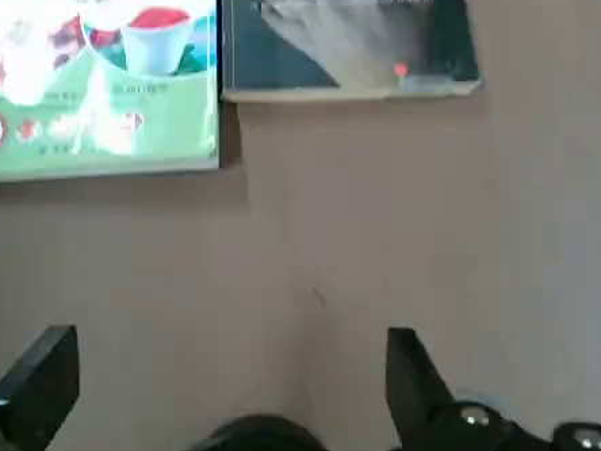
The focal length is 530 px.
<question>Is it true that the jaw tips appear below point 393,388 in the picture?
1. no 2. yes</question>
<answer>1.</answer>
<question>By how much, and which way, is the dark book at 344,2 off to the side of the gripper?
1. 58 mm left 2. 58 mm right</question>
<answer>2.</answer>
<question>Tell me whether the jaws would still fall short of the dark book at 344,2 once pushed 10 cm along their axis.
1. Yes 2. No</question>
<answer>1.</answer>
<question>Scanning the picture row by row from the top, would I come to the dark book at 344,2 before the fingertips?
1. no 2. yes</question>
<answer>2.</answer>
